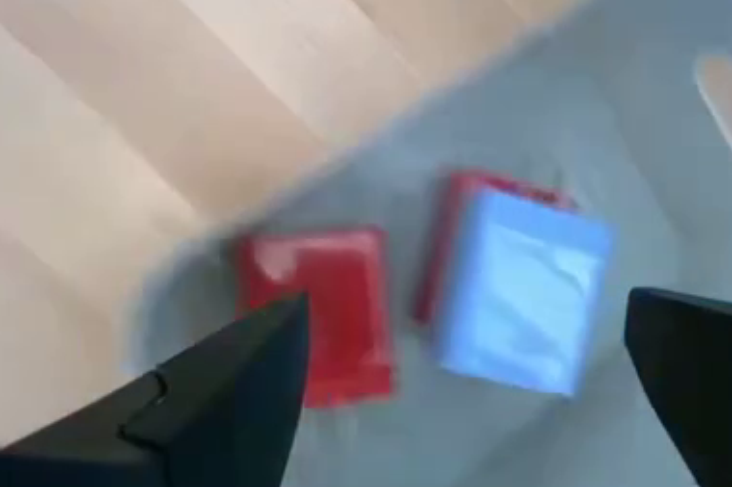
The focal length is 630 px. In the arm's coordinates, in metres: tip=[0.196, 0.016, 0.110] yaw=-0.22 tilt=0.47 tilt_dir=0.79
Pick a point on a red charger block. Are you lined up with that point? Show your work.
Red charger block: at (328, 264)
Where the gripper would land: (375, 278)
Offset right in the picture ≈ -0.014 m
Offset up in the picture ≈ 0.004 m
Picture right, in the arm's axes = (cos(yaw), sin(yaw)) = (cos(-0.22), sin(-0.22)) = (0.976, -0.218)
Picture up, in the arm's axes = (-sin(yaw), cos(yaw)) = (0.218, 0.976)
Move = offset right × picture right + offset up × picture up = -0.014 × (0.976, -0.218) + 0.004 × (0.218, 0.976) = (-0.013, 0.007) m
Target = tip + move = (0.196, 0.016) + (-0.013, 0.007) = (0.183, 0.023) m
Length of the move = √((-0.013)² + 0.007²) = 0.015 m
Lined up (within 0.02 m)? 0.015 < 0.02, so yes
